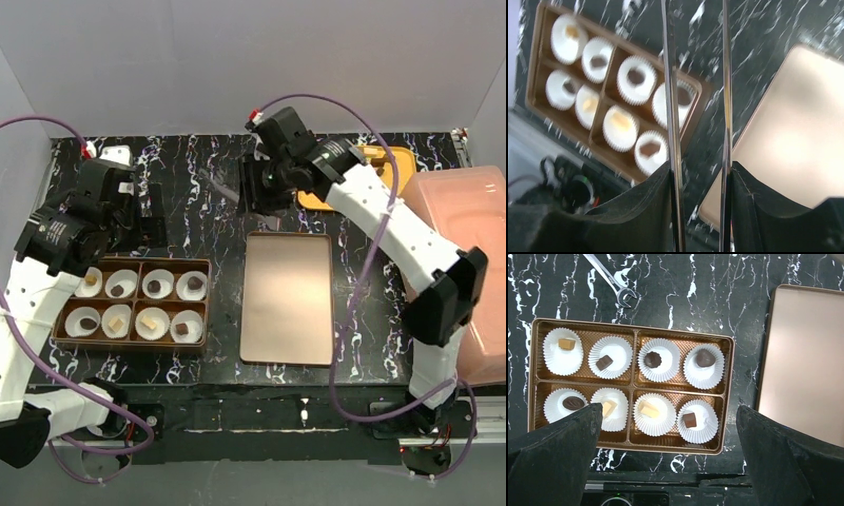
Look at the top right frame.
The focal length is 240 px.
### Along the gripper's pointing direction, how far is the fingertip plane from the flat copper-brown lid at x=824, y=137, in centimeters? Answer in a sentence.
In the gripper's forward direction, the gap from the tips to the flat copper-brown lid at x=824, y=137 measures 12.8 cm.

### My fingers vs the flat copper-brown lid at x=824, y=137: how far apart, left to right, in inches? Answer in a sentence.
The TCP must translate sideways to align with the flat copper-brown lid at x=824, y=137, by 6.7 in to the right.

